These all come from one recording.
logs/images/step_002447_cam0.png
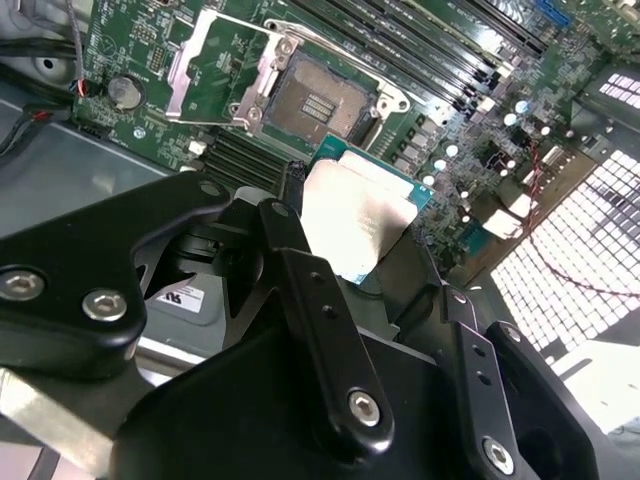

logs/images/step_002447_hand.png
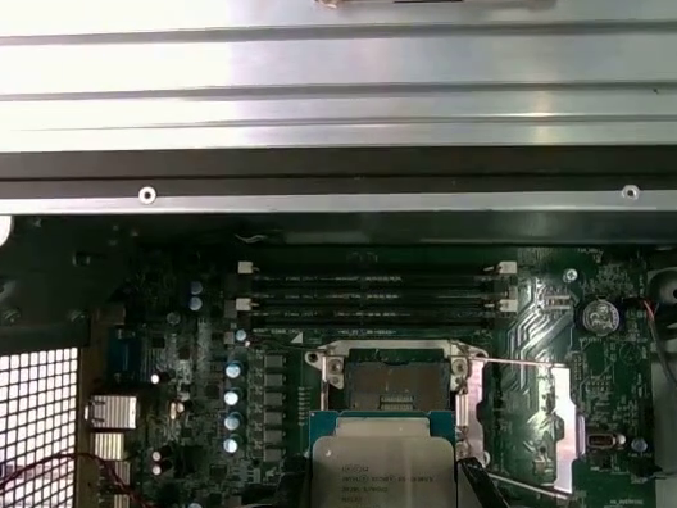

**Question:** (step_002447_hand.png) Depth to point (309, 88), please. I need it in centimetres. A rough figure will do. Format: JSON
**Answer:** {"estimate_cm": 33}

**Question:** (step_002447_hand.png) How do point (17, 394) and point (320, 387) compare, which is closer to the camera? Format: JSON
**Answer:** {"estimate": "point (17, 394)"}

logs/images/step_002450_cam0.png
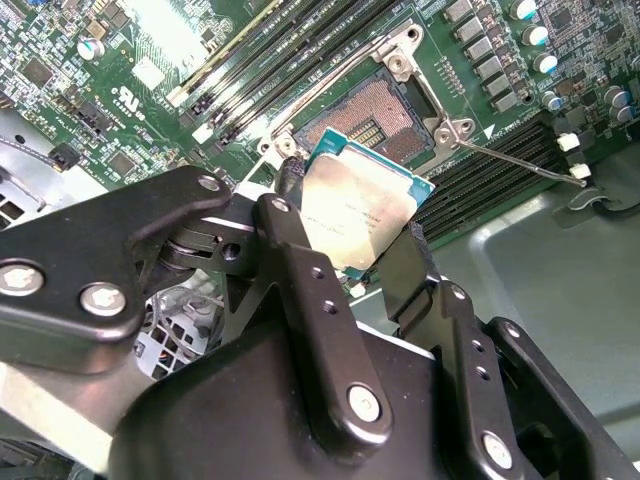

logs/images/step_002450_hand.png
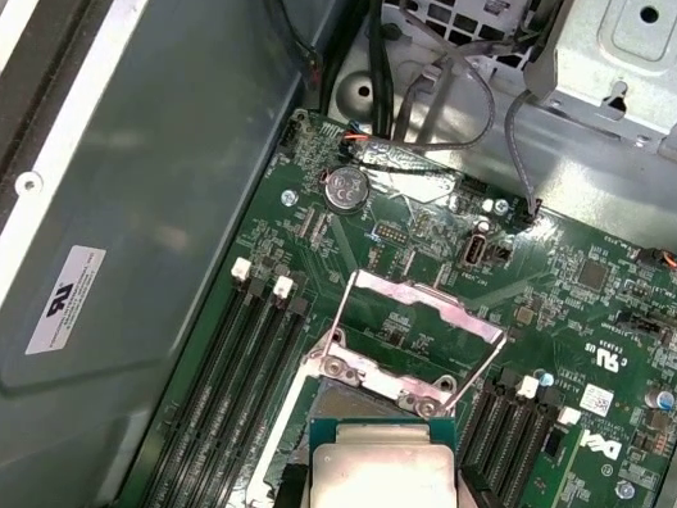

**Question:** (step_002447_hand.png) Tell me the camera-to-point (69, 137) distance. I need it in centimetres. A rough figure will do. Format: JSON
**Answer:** {"estimate_cm": 33}

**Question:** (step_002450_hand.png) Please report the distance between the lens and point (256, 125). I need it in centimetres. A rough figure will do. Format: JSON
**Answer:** {"estimate_cm": 22}

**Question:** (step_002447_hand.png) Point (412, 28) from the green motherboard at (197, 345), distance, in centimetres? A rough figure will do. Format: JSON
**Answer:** {"estimate_cm": 24}

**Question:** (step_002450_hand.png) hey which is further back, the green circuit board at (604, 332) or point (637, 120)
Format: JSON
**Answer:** {"estimate": "green circuit board at (604, 332)"}

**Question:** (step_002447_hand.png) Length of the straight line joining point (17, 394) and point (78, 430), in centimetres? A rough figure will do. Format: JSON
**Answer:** {"estimate_cm": 5}

